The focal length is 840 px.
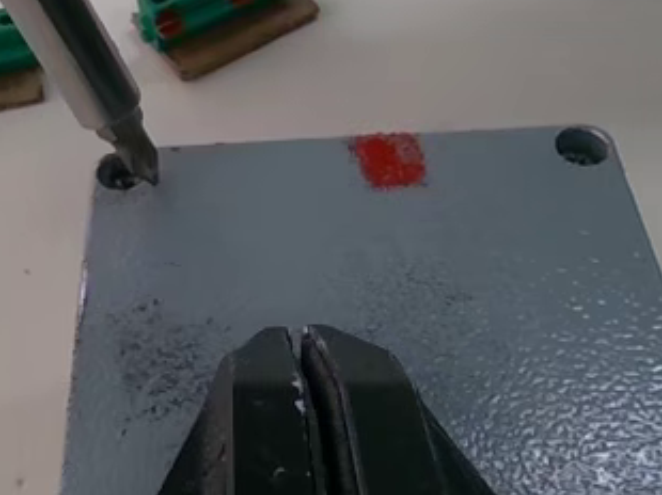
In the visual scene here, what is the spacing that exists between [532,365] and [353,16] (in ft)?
0.464

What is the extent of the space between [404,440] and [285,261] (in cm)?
3.7

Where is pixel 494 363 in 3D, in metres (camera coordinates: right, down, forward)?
(0.019, 0.014, 0.101)

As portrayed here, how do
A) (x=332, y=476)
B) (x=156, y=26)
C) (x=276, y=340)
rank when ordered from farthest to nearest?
(x=156, y=26), (x=276, y=340), (x=332, y=476)

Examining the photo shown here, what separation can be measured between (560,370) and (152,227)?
0.054m

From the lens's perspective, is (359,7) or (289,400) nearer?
(289,400)

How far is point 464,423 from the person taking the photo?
0.314ft

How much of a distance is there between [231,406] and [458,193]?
5.2 centimetres

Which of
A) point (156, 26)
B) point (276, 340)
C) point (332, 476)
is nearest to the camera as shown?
point (332, 476)

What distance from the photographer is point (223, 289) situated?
0.343ft

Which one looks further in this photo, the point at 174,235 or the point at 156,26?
the point at 156,26

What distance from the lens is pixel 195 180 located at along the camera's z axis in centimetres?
11.5

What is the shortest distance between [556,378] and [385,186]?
34 millimetres

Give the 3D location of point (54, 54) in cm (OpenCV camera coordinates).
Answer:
(-3.2, -2.2, 9.4)

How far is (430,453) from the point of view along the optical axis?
77 millimetres

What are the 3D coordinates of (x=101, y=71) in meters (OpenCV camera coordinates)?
(-0.027, -0.021, 0.098)

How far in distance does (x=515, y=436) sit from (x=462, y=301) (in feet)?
0.060

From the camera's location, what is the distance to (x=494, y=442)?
94 millimetres

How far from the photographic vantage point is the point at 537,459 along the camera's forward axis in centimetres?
9.4

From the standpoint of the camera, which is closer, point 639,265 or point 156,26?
point 639,265

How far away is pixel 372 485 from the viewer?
0.068 meters

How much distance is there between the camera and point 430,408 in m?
0.096

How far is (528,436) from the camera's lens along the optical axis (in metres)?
0.096
